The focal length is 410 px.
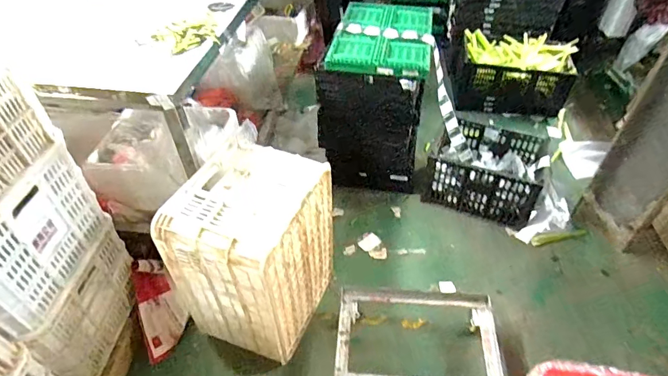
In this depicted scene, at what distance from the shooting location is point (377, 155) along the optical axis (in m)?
1.890

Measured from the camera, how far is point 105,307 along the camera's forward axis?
1.270 m

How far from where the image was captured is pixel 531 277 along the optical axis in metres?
1.642

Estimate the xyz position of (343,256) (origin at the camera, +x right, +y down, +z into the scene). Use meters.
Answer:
(0.043, 0.291, 1.733)

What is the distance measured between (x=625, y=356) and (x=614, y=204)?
2.163 feet

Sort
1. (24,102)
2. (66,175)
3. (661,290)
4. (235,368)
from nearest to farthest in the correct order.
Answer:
(24,102) < (66,175) < (235,368) < (661,290)

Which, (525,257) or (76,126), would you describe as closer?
(76,126)

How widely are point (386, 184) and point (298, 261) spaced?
86.3 centimetres

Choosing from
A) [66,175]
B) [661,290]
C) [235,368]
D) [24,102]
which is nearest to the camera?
[24,102]

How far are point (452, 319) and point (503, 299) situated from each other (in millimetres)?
249

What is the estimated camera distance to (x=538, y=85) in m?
2.448

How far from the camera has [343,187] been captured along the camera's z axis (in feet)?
6.568

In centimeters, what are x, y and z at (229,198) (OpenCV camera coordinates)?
(-28.0, 3.0, 112.6)

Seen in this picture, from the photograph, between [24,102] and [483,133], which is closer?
[24,102]

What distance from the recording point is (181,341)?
1.466 m

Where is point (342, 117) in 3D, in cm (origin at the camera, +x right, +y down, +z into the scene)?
(3.8, -31.0, 184.2)

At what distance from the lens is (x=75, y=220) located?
112.8 centimetres

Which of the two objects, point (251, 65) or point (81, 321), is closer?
point (81, 321)

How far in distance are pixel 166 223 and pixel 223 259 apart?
17.9cm

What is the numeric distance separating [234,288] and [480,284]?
99.2 cm

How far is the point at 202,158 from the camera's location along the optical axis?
48.73 inches

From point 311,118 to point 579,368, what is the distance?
1598 mm

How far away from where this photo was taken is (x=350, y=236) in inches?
70.69
